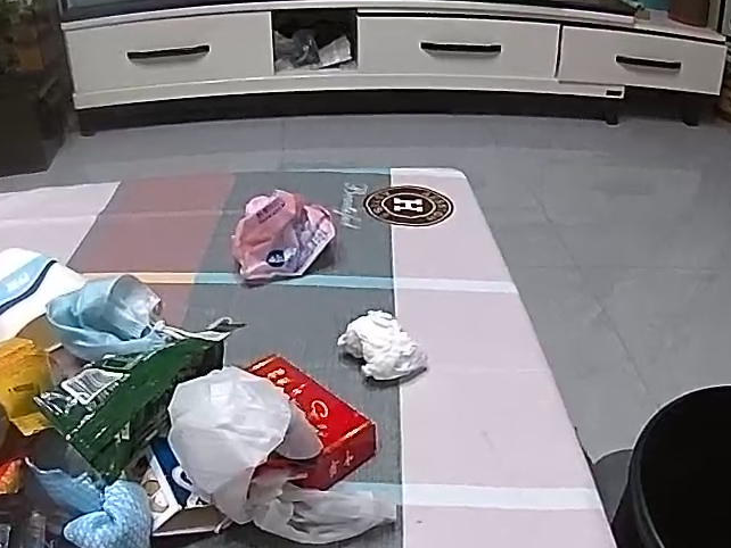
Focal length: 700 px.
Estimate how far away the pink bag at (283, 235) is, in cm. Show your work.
Actual span ≈ 6.6 cm
Edge pixels: (272, 191), (293, 276)
Span in pixels = √((293 − 272)² + (276 − 191)²) = 88 px
Distance = focal length × actual span / span in pixels = 700 × 6.6 / 88 = 52.5 cm
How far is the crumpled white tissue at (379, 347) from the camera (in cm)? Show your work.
Actual span ≈ 5.4 cm
Edge pixels: (352, 319), (409, 379)
Span in pixels = √((409 − 352)² + (379 − 319)²) = 83 px
Distance = focal length × actual span / span in pixels = 700 × 5.4 / 83 = 45.5 cm
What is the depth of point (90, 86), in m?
1.816
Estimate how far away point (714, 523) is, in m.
0.455
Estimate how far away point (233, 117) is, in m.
1.913
